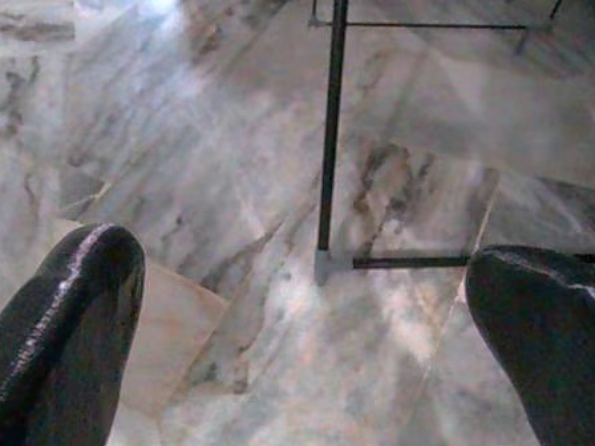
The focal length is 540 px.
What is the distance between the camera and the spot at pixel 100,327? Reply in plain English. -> The camera is separated from the spot at pixel 100,327 by 0.076 metres.
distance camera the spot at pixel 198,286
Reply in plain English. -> Seen from the camera, the spot at pixel 198,286 lies at a depth of 0.802 metres.
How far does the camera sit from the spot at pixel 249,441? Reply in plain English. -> The camera depth at the spot at pixel 249,441 is 0.681 metres.
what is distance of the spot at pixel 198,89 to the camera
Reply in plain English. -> The depth of the spot at pixel 198,89 is 1.048 metres.
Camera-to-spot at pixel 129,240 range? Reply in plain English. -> The picture puts the spot at pixel 129,240 at a depth of 0.094 metres.
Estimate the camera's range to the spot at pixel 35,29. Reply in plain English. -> From where the picture was taken, the spot at pixel 35,29 is about 1.127 metres away.
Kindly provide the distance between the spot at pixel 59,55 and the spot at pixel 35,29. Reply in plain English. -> The real-world distance between the spot at pixel 59,55 and the spot at pixel 35,29 is approximately 0.107 metres.
